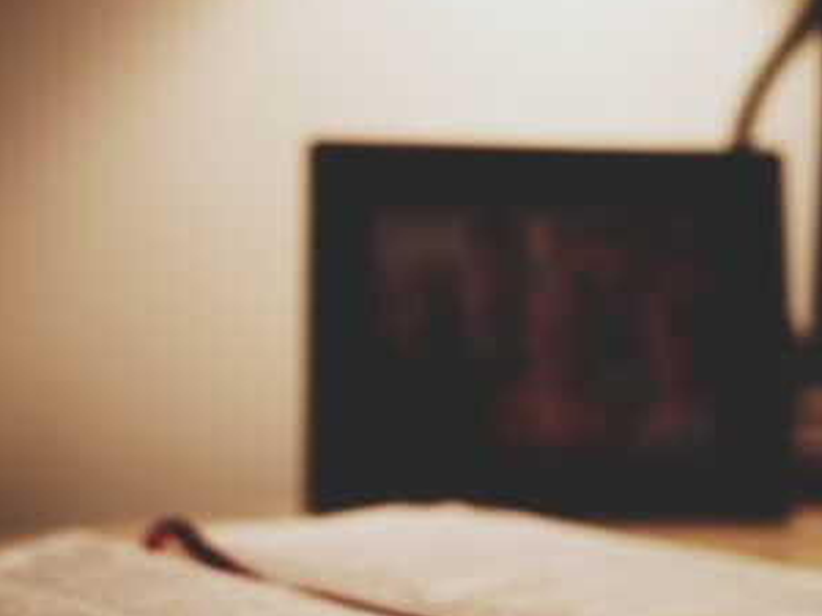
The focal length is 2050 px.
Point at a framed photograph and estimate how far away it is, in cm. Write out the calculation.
Position in the image: (546, 329)
Opposite edges: (310, 313), (787, 346)
Apparent size = √((787 − 310)² + (346 − 313)²) = 478 px
Real size ≈ 19.6 cm
Distance = focal length × real size ÷ apparent size = 2050 × 19.6 ÷ 478 = 84.1 cm
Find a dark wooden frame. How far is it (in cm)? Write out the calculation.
Position in the image: (554, 187)
Opposite edges: (313, 280), (790, 368)
Apparent size = √((790 − 313)² + (368 − 280)²) = 485 px
Real size ≈ 19.8 cm
Distance = focal length × real size ÷ apparent size = 2050 × 19.8 ÷ 485 = 83.7 cm
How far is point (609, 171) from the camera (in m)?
0.852
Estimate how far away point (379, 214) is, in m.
0.827
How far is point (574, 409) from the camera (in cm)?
84.5
